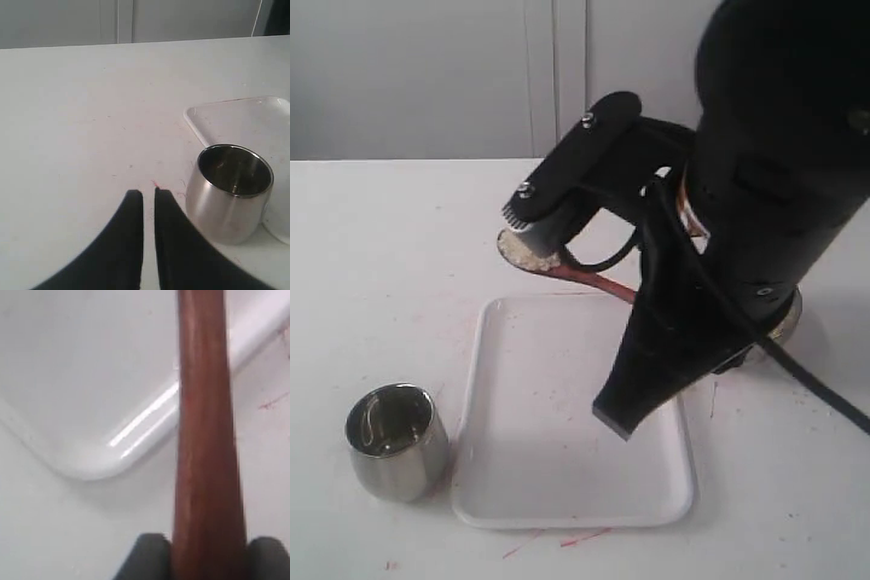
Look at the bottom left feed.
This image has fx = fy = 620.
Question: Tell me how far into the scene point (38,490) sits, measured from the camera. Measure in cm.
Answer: About 32.0 cm.

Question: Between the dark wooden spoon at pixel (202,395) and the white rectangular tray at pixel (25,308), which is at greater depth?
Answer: The white rectangular tray.

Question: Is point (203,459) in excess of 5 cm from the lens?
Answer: Yes.

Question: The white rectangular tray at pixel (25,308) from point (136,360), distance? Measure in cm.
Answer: About 6.0 cm.

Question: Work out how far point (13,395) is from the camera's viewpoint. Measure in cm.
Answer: About 31.5 cm.

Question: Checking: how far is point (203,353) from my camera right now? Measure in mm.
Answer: About 103 mm.

